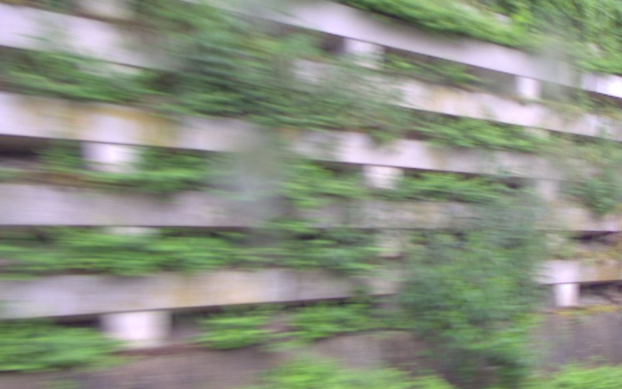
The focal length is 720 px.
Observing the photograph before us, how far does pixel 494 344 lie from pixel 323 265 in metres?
1.57

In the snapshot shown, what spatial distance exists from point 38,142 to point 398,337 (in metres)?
3.11

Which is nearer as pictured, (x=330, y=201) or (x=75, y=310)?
(x=75, y=310)

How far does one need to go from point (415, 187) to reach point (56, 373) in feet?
11.4

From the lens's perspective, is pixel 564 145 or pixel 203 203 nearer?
pixel 203 203

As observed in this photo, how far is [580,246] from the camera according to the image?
26.9ft

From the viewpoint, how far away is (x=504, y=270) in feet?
22.3

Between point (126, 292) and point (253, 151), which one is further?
point (253, 151)

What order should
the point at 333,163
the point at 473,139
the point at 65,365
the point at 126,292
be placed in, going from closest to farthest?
1. the point at 65,365
2. the point at 126,292
3. the point at 333,163
4. the point at 473,139

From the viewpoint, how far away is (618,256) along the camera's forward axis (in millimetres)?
8199

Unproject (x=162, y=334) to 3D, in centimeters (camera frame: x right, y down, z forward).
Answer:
(-107, 100, 548)

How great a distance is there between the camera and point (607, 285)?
850 cm

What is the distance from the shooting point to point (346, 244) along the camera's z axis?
242 inches

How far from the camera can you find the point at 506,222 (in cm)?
710

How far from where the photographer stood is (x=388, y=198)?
21.5ft

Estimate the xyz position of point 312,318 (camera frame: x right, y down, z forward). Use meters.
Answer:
(0.02, 0.96, 5.83)

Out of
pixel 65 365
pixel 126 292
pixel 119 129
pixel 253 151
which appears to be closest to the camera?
pixel 65 365

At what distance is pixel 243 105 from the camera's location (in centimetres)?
612

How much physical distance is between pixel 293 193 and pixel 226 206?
0.55 meters

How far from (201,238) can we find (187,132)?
2.59 ft

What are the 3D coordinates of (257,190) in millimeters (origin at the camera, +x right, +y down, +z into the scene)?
(-395, -20, 5806)

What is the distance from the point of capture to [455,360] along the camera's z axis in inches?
238

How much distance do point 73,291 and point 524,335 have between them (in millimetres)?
3968
